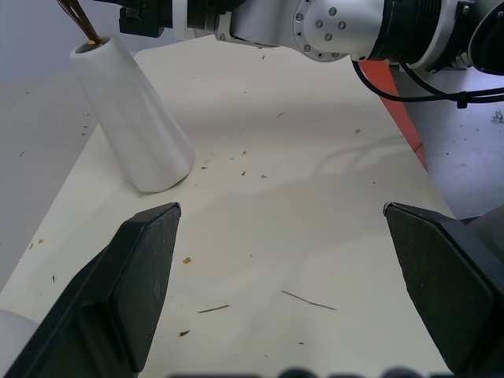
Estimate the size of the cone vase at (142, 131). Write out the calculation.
Physical span ≈ 14.3 cm
Endpoints: (100, 45), (170, 187)
Span in pixels = sqrt((170 - 100)^2 + (187 - 45)^2) = 158 px
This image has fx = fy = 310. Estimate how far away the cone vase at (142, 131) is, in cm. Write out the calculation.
Depth = focal length * physical span / span in pixels = 310 * 14.3 / 158 = 28.1 cm
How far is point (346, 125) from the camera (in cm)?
34.2
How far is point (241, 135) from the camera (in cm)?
37.1
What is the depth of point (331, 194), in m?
0.279
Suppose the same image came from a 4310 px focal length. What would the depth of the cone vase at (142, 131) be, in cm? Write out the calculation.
Depth = focal length * physical span / span in pixels = 4310 * 14.3 / 158 = 390.1 cm
